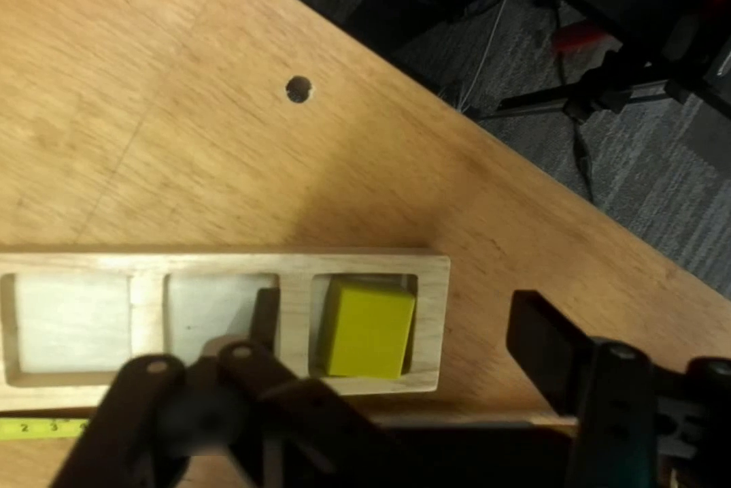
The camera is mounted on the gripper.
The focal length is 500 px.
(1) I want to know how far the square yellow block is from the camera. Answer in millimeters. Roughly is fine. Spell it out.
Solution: One hundred seventy-four millimetres
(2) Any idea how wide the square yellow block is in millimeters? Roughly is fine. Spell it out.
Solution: Thirty millimetres
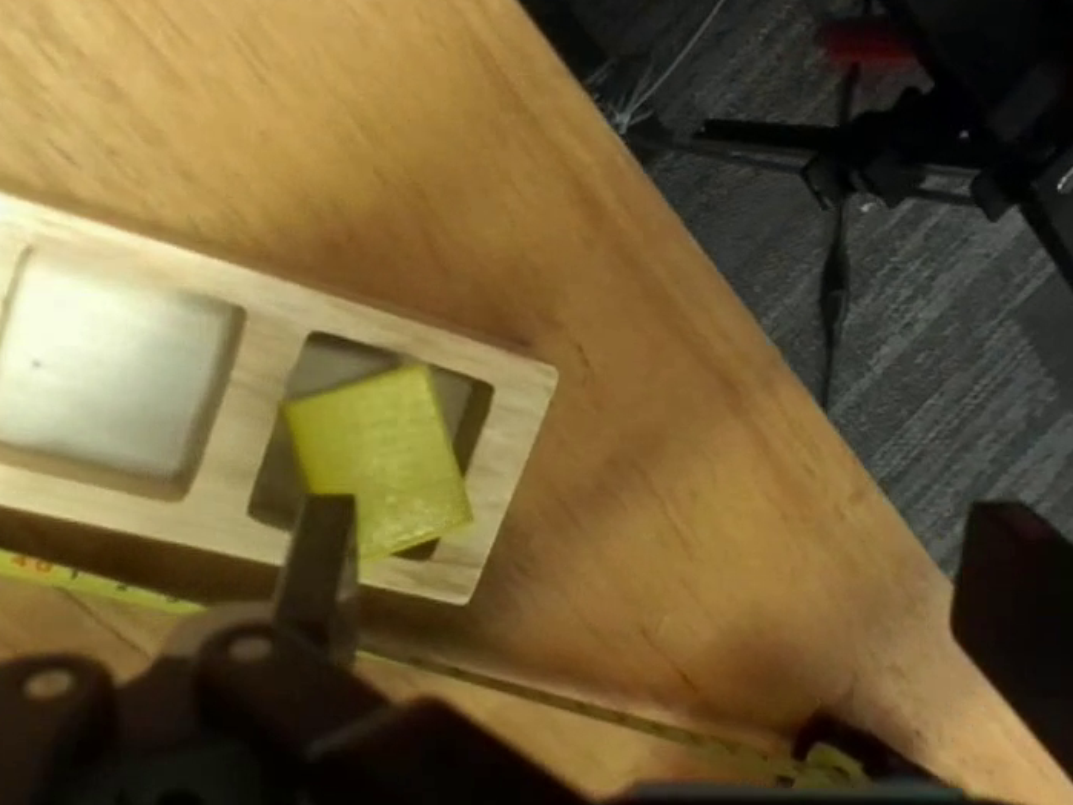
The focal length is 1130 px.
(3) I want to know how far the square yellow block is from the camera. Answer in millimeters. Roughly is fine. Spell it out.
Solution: Two hundred five millimetres
